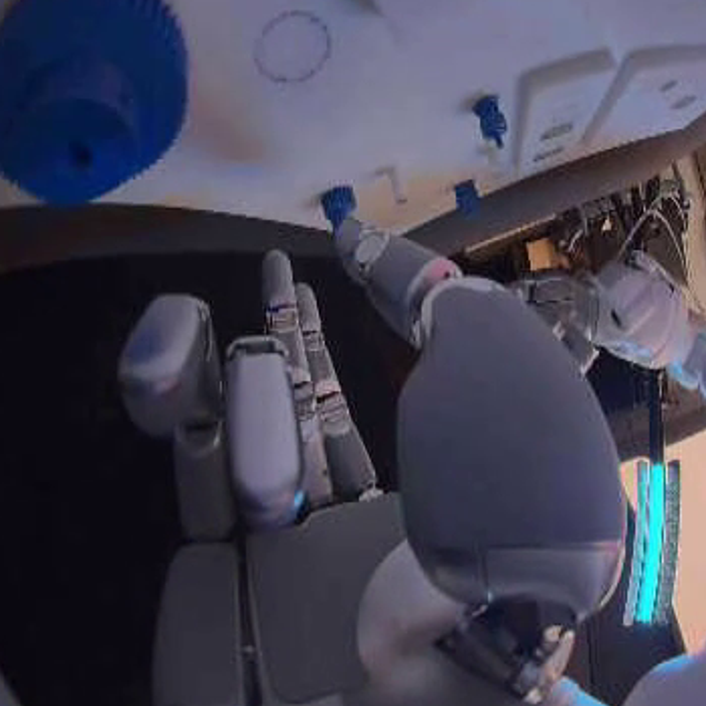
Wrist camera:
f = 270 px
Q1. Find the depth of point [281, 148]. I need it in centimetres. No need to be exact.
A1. I'd say 11 cm.

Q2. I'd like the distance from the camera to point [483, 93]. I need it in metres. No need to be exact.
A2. Estimated at 0.10 m.

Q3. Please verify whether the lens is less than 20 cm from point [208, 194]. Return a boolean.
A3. true

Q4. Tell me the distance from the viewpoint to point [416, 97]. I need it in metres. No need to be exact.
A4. I'd say 0.10 m.

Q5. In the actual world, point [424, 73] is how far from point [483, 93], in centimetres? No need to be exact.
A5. About 4 cm apart.

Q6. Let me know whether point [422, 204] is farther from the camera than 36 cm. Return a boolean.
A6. false

